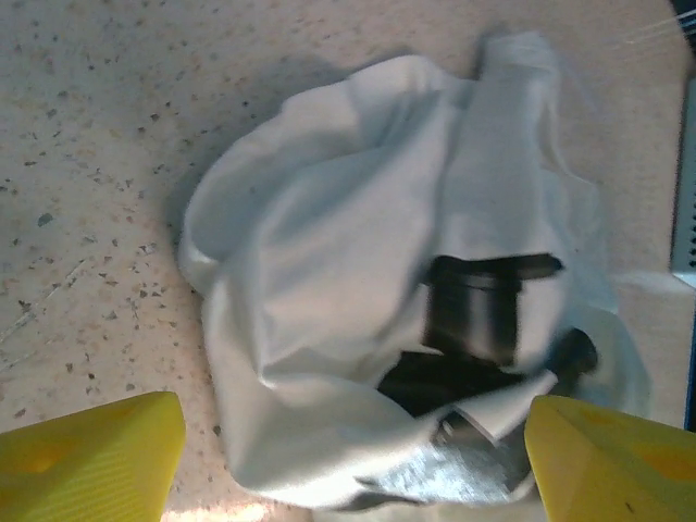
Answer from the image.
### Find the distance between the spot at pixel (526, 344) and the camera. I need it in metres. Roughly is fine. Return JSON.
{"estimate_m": 0.17}

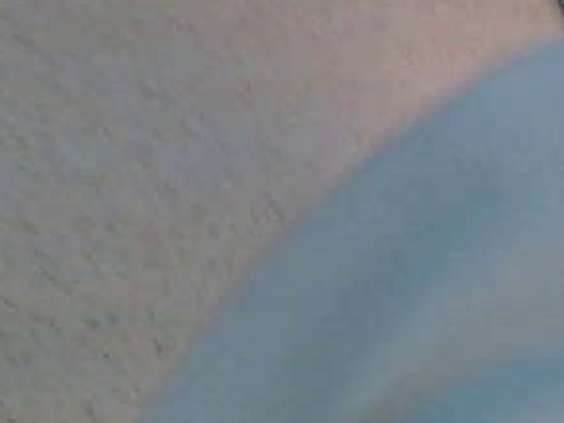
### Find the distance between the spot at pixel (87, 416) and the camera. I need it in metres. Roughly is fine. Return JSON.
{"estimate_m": 0.30}

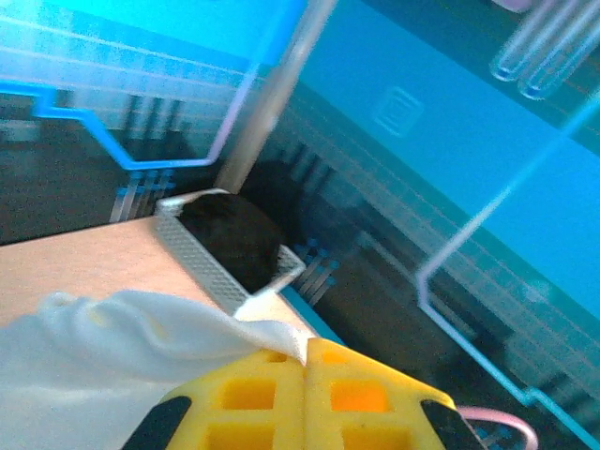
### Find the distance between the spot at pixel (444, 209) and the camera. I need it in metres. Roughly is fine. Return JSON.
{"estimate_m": 0.68}

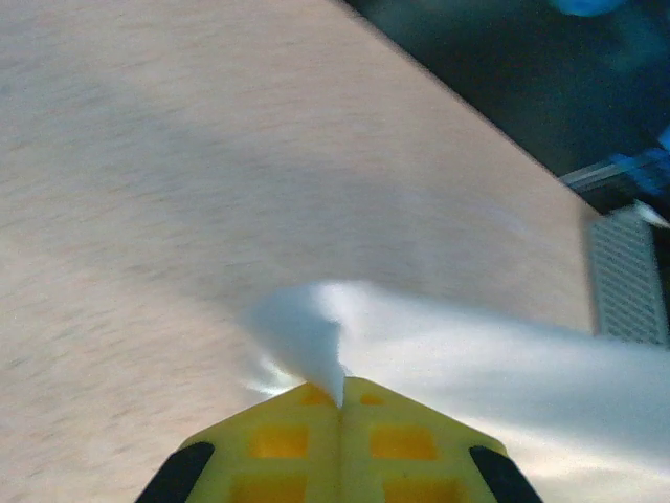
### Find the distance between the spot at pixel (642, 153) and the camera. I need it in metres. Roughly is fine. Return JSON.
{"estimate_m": 0.57}

